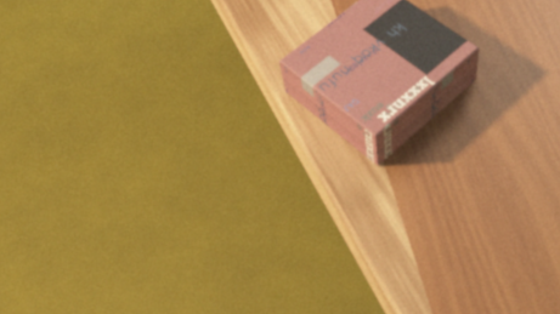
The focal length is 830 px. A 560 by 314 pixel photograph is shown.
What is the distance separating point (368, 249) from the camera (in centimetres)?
42.4

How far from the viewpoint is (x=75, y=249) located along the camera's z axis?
3.956 feet

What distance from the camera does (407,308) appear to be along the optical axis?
1.322 feet

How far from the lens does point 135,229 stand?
1.210 meters

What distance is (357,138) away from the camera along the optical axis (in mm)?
447

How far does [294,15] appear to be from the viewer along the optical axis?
1.709ft
